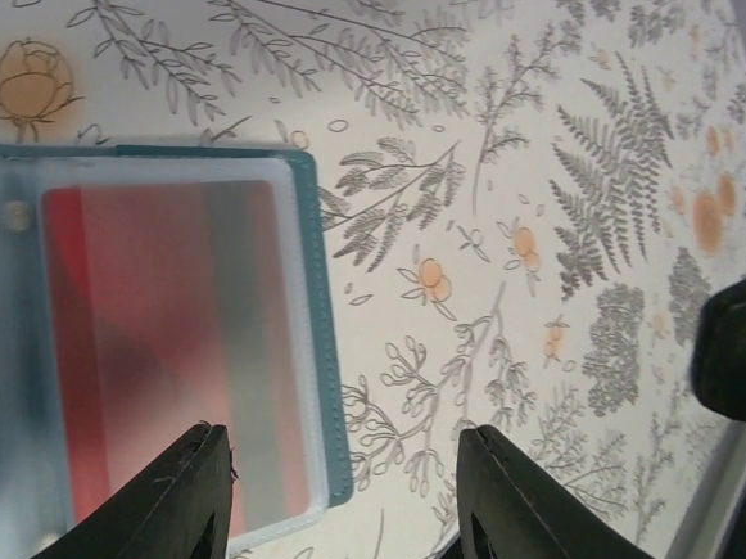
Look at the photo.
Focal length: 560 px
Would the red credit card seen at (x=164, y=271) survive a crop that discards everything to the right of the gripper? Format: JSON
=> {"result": "yes"}
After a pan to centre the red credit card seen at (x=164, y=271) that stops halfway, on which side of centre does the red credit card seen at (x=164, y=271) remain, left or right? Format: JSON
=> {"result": "left"}
